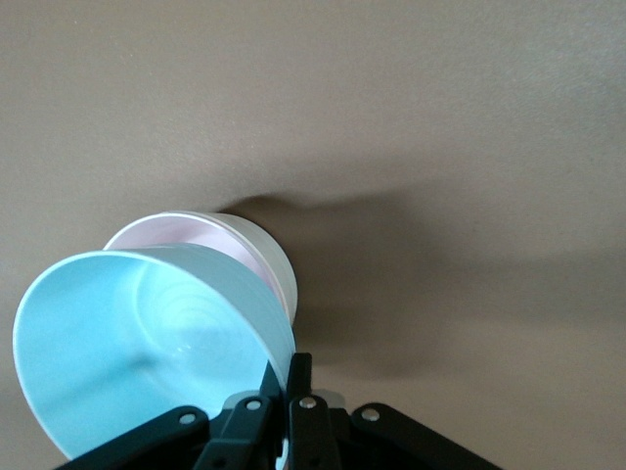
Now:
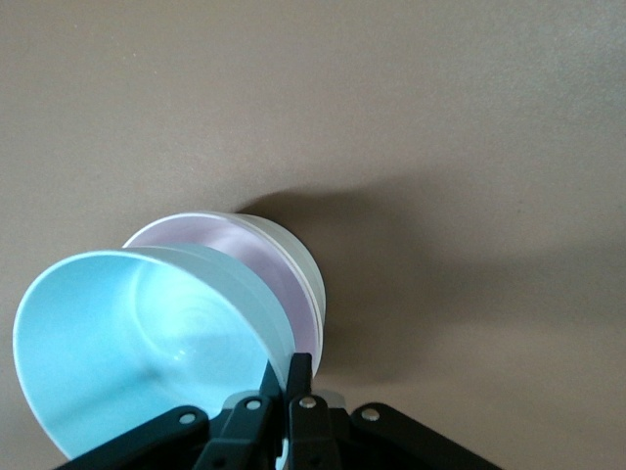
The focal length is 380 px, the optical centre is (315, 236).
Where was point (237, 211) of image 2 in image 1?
[219, 210]
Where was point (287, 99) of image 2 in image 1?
[272, 110]
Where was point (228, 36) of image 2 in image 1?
[221, 46]
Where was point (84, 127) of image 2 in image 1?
[79, 119]
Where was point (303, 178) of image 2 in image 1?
[284, 184]
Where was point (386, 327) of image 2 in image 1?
[352, 326]
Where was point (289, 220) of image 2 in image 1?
[268, 222]
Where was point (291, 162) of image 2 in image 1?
[274, 168]
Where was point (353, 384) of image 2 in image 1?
[319, 376]
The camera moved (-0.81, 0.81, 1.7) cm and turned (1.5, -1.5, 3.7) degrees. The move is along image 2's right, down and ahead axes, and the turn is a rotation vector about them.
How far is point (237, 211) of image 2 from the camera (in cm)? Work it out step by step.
In image 1: (219, 210)
Lens distortion: small
Without the rotation = (219, 210) rotated by (-1.5, 1.5, -3.7) degrees = (228, 226)
Shift in y = 226 - 211 = 15 px
Pixels from centre = 226 - 236 = -10 px
Depth = (focal length · move down - pixels from centre · move ahead) / shift = (380 · 0.81 - (-10) · 1.7) / 15 = (307.8 - (-17)) / 15 = 324.8 / 15 = 21.7 cm
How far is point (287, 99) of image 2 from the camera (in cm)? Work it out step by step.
In image 1: (272, 110)
Lens distortion: small
Without the rotation = (272, 110) rotated by (-1.5, 1.5, -3.7) degrees = (275, 124)
Shift in y = 124 - 99 = 25 px
Pixels from centre = 124 - 236 = -112 px
Depth = (focal length · move down - pixels from centre · move ahead) / shift = (380 · 0.81 - (-112) · 1.7) / 25 = (307.8 - (-190.4)) / 25 = 498.2 / 25 = 19.9 cm
